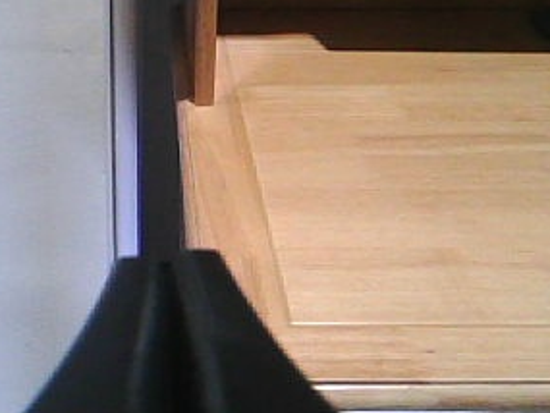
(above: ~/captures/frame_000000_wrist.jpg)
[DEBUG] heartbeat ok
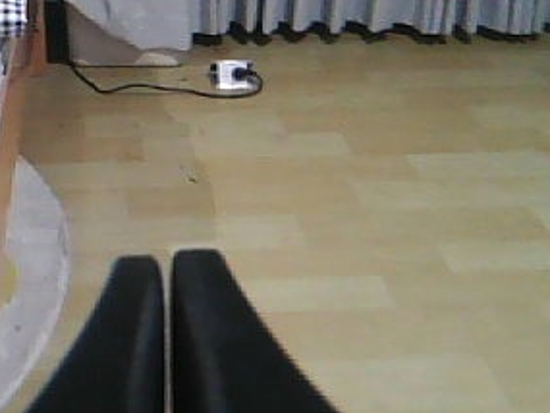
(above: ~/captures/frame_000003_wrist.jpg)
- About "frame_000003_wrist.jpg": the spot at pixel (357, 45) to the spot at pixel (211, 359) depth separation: 277.2cm
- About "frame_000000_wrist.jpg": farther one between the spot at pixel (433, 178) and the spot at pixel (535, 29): the spot at pixel (535, 29)
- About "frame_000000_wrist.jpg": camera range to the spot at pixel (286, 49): 81.7cm
